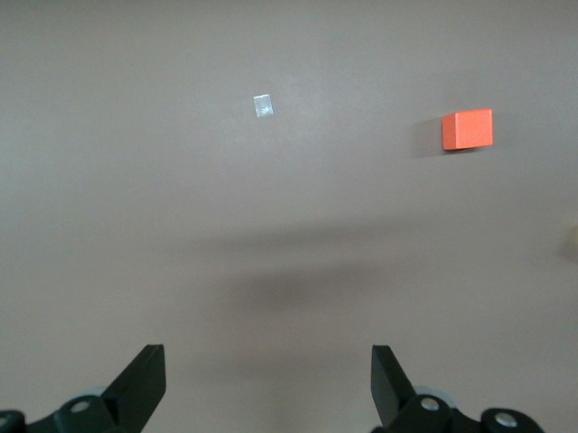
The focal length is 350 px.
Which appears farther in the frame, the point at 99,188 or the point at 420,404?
the point at 99,188

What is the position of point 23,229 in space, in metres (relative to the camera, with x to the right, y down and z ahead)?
(-0.433, 0.015, 0.559)

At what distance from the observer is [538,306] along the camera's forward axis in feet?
1.842

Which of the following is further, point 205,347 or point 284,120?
point 205,347

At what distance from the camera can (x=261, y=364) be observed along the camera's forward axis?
0.589 meters

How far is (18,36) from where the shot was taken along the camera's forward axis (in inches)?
20.11

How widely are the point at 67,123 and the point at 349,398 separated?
63.6 centimetres

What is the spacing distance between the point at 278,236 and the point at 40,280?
1.320 ft

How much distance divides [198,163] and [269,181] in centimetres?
11.3

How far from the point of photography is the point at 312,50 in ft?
1.659

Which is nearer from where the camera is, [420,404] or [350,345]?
[420,404]

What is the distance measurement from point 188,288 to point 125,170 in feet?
0.686

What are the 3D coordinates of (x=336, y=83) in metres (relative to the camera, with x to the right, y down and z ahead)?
(0.065, -0.201, 0.512)

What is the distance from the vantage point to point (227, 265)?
0.562m

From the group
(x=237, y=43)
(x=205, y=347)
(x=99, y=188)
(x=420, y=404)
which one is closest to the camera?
(x=420, y=404)

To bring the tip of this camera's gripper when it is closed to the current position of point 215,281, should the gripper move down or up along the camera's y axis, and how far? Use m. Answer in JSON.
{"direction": "down", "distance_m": 0.037}

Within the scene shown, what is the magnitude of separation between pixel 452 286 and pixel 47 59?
2.332ft

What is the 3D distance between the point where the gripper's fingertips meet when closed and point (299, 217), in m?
0.388

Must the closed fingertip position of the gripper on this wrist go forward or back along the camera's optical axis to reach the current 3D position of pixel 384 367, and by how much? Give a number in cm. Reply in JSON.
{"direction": "back", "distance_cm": 3.7}

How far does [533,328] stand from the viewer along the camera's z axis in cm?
56.8

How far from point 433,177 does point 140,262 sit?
0.482m

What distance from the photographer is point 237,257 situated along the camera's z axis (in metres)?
0.559

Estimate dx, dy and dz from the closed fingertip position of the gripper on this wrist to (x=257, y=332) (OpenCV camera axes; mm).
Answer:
(-46, 123, 415)

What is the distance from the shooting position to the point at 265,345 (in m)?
0.583

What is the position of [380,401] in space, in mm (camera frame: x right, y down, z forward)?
(33, 68, 131)

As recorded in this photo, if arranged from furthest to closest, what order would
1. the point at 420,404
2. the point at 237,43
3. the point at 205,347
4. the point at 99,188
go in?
the point at 205,347, the point at 99,188, the point at 237,43, the point at 420,404

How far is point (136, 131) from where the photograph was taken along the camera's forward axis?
530mm
